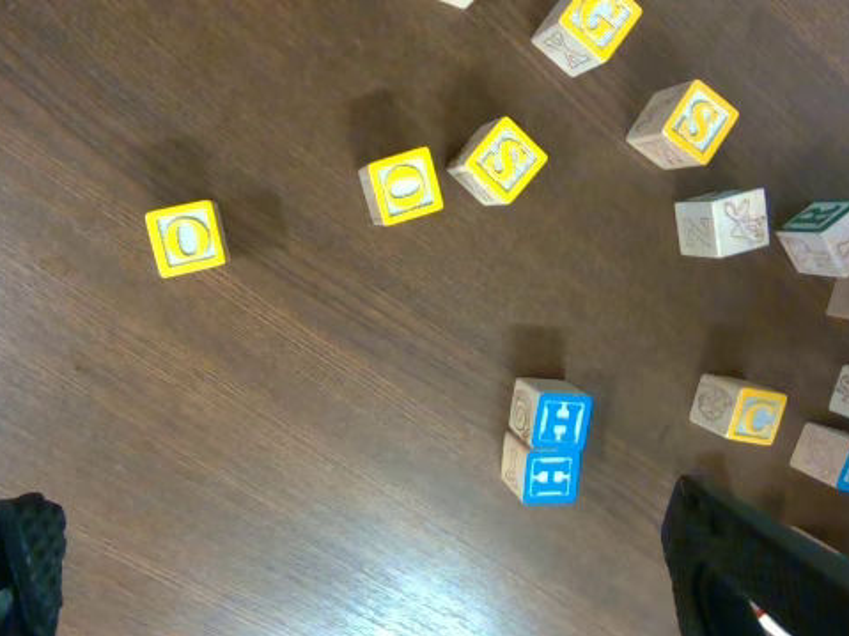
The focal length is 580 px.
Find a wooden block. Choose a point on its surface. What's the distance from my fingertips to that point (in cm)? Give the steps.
Where the fingertips would meet: at (341, 523), depth ≈ 9.5 cm
Wooden block: at (686, 121), depth ≈ 28.0 cm
Forward = object depth − fingertip depth = 28.0 − 9.5 = 18.5 cm
Right of the fingertips ≈ 16.8 cm
Down from the fingertips ≈ -13.1 cm
Straight-line distance = √(forward² + right² + down²) = √(18.5² + 16.8² + (-13.1)²) = 28.2 cm
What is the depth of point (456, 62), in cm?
29.3
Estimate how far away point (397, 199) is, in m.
0.270
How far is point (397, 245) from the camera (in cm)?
30.5
